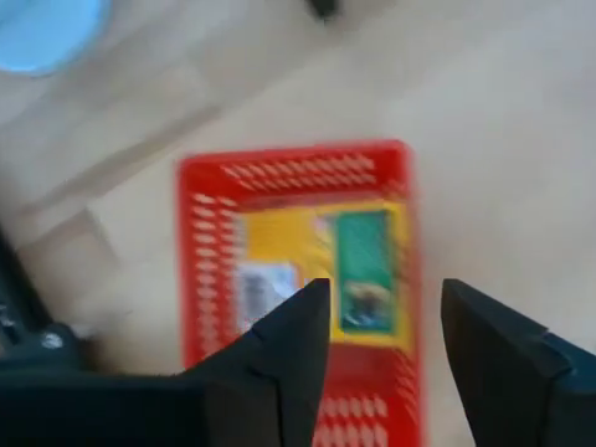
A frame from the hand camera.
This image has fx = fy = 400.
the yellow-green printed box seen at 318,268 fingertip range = 10.5 cm.
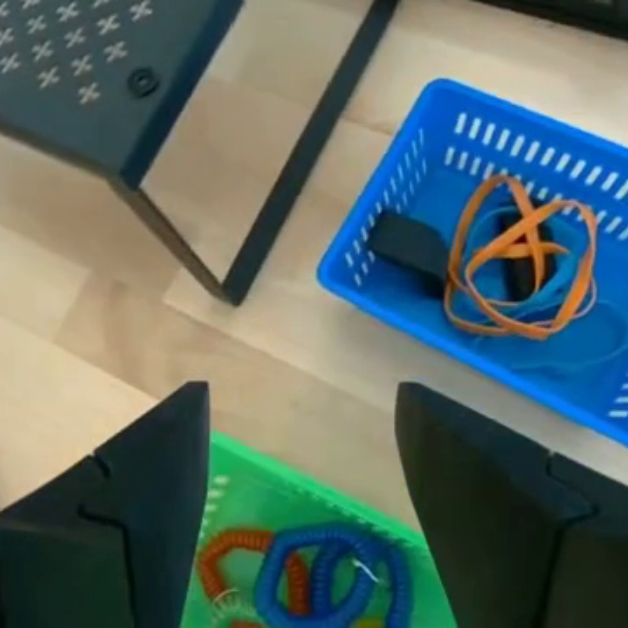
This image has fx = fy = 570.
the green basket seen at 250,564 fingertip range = 18.8 cm.
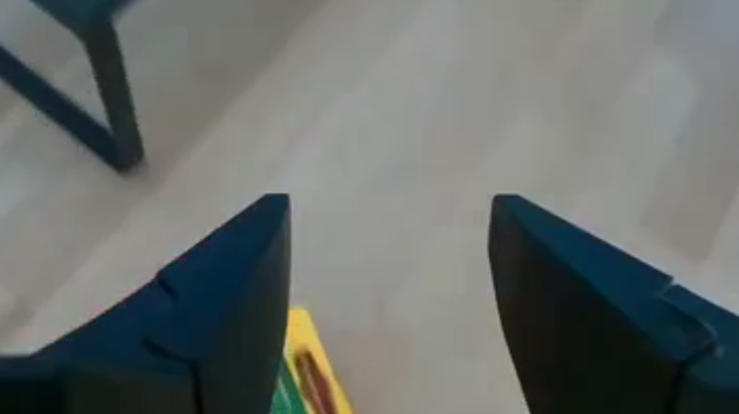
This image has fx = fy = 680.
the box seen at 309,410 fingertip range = 20.5 cm.
